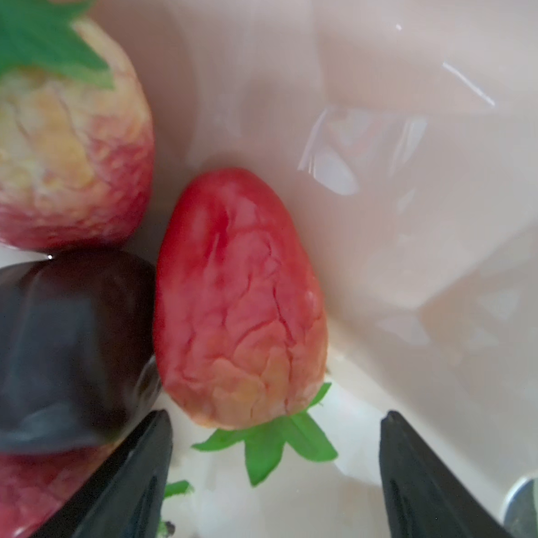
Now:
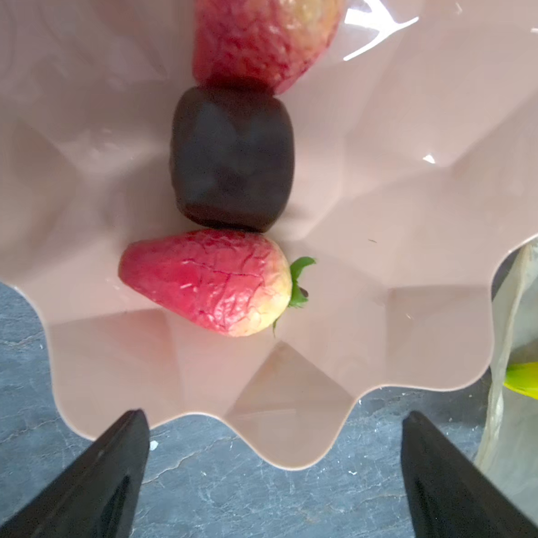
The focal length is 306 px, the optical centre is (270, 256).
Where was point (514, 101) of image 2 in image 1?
[503, 232]
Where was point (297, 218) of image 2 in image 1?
hidden
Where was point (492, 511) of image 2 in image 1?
on the gripper
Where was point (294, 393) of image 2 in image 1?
out of view
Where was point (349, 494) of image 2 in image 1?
out of view
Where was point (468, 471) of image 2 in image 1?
on the gripper
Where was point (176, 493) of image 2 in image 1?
out of view
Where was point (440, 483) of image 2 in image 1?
on the gripper
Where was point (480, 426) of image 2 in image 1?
out of view
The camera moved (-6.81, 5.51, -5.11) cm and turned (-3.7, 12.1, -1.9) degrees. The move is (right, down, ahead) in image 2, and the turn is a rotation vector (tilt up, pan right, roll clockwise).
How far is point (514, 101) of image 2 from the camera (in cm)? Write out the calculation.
Match in image 1: (503, 232)
Lens distortion: small, but non-square pixels can throw off triangulation
Depth by eye ≈ 13.5 cm
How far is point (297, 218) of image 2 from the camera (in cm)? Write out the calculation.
Match in image 1: hidden, so can't triangulate
Depth by eye ≈ 17.7 cm
